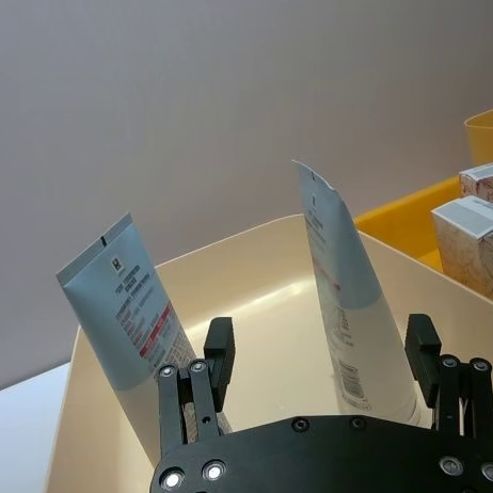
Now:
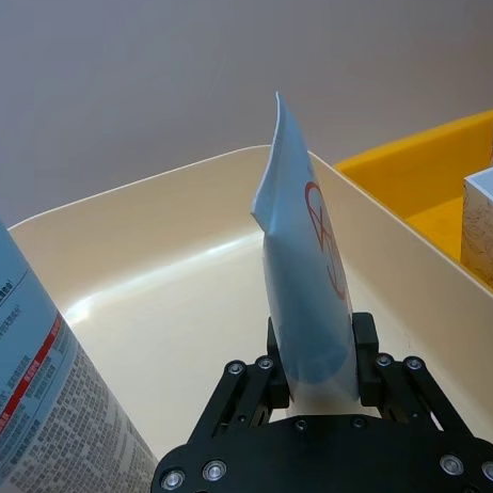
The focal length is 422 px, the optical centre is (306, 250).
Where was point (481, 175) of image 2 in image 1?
[442, 207]
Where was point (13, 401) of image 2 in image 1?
[153, 334]
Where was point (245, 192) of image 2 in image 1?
[281, 253]
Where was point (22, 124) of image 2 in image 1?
[121, 215]
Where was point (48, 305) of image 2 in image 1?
[165, 293]
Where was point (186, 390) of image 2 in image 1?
[243, 394]
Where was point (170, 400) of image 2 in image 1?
[231, 402]
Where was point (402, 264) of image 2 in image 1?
[398, 280]
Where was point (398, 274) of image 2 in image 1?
[397, 290]
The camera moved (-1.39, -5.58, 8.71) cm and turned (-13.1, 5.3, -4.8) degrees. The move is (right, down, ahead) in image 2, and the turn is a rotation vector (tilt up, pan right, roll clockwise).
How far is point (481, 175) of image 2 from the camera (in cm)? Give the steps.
Match in image 1: (442, 207)
Lens distortion: small
Without the rotation = (442, 207) rotated by (13.1, -5.3, 4.8) degrees = (413, 118)
Parallax in x = 413 - 481 = -68 px
Pixels from centre = 413 - 306 = 107 px
Depth = (focal length * move right - pixels from centre * move ahead) / parallax = (422 * (-1.39) - 107 * 8.71) / (-68) = (-586.58 - 931.97) / (-68) = -1518.55 / (-68) = 22.3 cm
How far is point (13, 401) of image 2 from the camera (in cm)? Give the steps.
Match in image 1: (153, 334)
Lens distortion: small
Without the rotation = (153, 334) rotated by (13.1, -5.3, 4.8) degrees = (107, 223)
Parallax in y = 223 - 401 = -178 px
Pixels from centre = 223 - 250 = -27 px
Depth = (focal length * move down - pixels from centre * move ahead) / parallax = (422 * (-5.58) - (-27) * 8.71) / (-178) = (-2354.76 - (-235.17)) / (-178) = -2119.59 / (-178) = 11.9 cm
